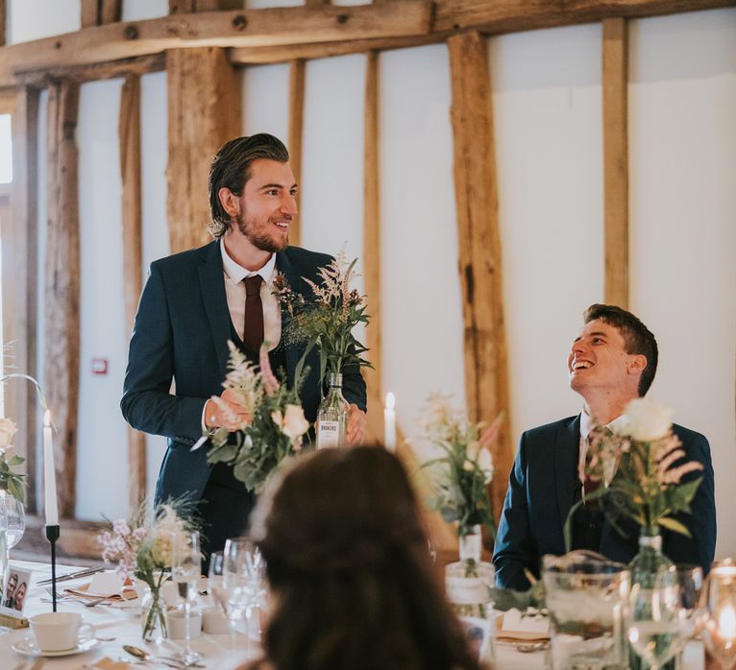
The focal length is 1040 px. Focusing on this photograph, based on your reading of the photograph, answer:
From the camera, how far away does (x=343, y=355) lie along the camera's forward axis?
93.2 inches

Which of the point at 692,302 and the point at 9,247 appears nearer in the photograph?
the point at 692,302

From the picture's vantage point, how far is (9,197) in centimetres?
610

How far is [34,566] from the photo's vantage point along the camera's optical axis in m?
2.62

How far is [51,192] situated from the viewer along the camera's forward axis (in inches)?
229

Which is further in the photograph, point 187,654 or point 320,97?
point 320,97

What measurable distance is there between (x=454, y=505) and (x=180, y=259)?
151cm

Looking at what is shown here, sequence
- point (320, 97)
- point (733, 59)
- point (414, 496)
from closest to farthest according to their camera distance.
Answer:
point (414, 496)
point (733, 59)
point (320, 97)

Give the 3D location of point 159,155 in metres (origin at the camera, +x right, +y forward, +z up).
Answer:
(-1.13, 5.63, 0.98)

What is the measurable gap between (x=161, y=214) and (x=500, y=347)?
203cm

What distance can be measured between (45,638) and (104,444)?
399cm

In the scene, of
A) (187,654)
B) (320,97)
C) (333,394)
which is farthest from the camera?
(320,97)

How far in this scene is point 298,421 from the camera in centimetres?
187

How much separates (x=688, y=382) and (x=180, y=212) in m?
2.64

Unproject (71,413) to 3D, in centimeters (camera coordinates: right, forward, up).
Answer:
(-166, 581, -44)

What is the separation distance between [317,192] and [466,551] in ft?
12.2

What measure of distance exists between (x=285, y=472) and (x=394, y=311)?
408 cm

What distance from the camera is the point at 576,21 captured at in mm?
4652

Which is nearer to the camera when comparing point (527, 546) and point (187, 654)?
point (187, 654)

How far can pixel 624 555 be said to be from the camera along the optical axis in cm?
252

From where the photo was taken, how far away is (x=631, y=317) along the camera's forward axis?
2.86 metres

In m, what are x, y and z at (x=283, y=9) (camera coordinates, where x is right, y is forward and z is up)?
(-0.41, 5.10, 1.60)

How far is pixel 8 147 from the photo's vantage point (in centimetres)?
613
